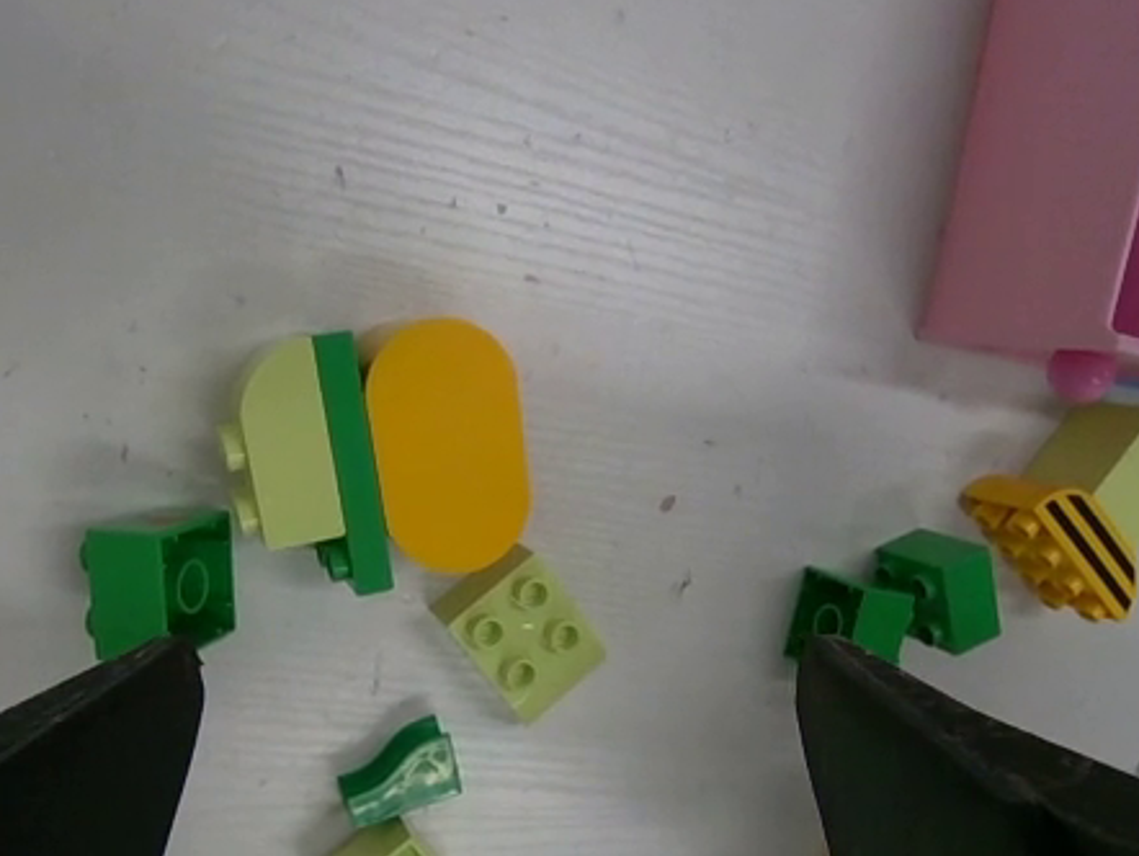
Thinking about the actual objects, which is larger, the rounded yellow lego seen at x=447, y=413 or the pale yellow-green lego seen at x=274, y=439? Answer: the rounded yellow lego
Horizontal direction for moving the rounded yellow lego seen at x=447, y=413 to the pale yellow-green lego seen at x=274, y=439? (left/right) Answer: left
